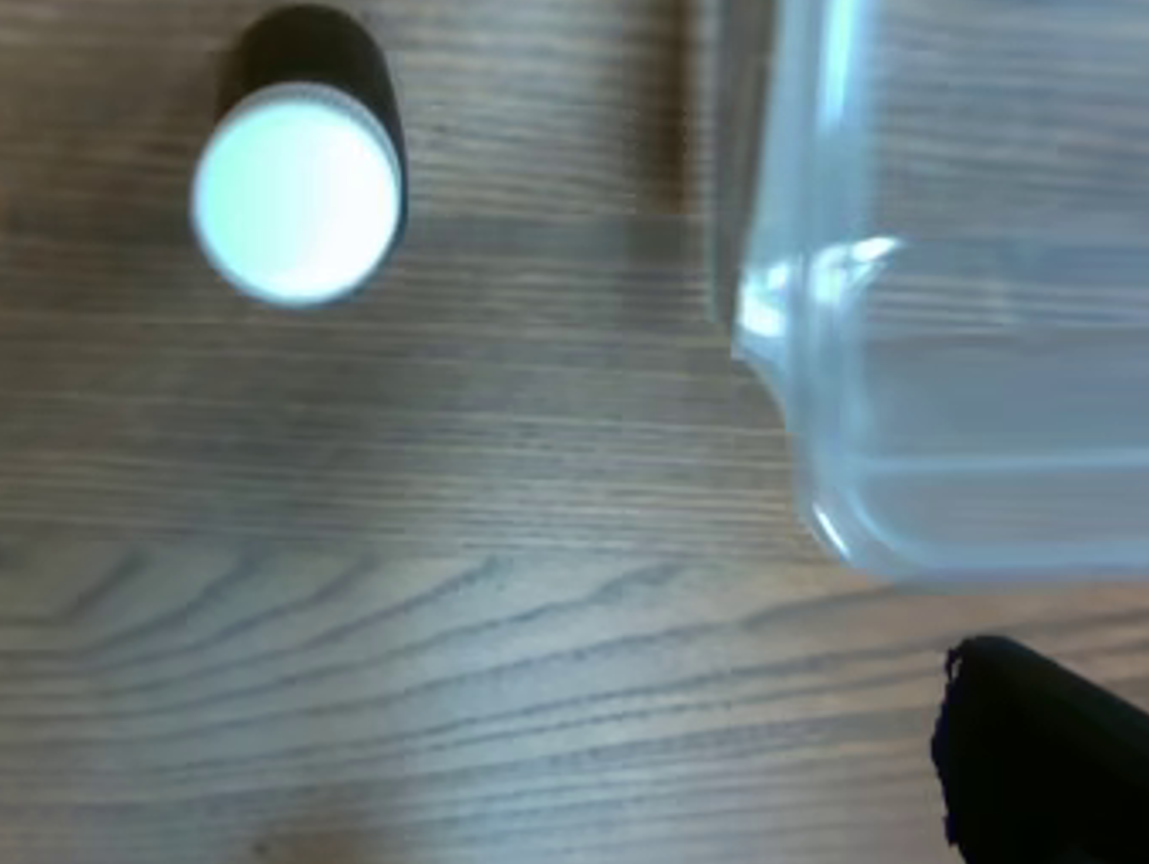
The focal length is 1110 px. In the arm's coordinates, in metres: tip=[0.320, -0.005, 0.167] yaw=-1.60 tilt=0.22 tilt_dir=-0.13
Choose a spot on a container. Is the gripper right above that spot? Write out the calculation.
Container: at (1103, 8)
Spot straight below the gripper: (390, 252)
Gap right in the picture ≈ 0.166 m
Gap up in the picture ≈ 0.060 m
Picture right, in the arm's axes = (cos(yaw), sin(yaw)) = (cos(-1.60), sin(-1.60)) = (-0.029, -1.000)
Picture up, in the arm's axes = (-sin(yaw), cos(yaw)) = (1.000, -0.029)
Move = gap right × picture right + gap up × picture up = 0.166 × (-0.029, -1.000) + 0.060 × (1.000, -0.029) = (0.055, -0.168) m
Target = tip + move = (0.320, -0.005) + (0.055, -0.168) = (0.375, -0.173) m
Distance to move = √(0.055² + (-0.168)²) = 0.177 m
Lined up (within 0.02 m)? 0.177 ≥ 0.02, so no
